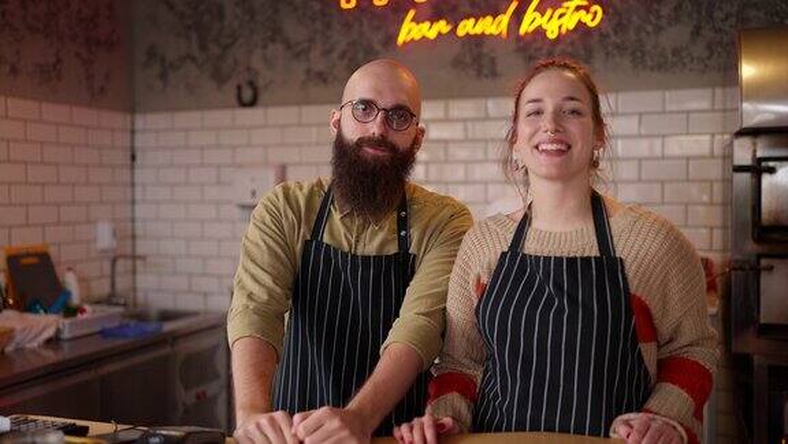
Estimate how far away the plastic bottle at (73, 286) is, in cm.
405.9
